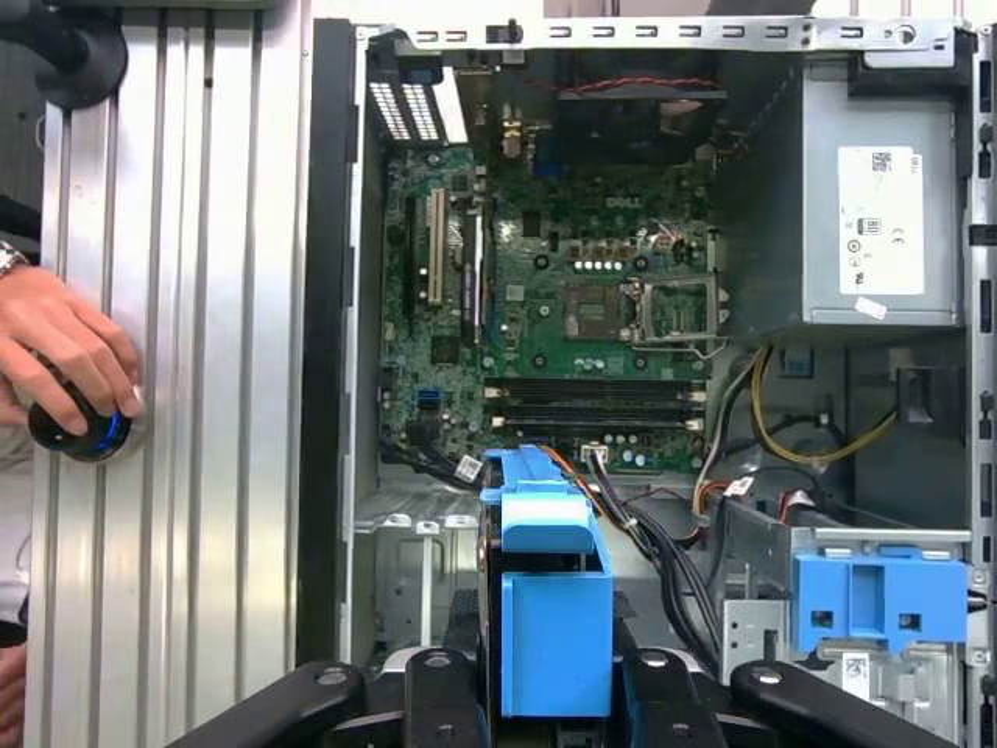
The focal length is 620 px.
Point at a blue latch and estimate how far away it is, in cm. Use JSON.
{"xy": [894, 596], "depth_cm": 30.0}
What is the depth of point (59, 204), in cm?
50.8
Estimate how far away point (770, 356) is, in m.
0.467
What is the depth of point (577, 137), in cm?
38.3
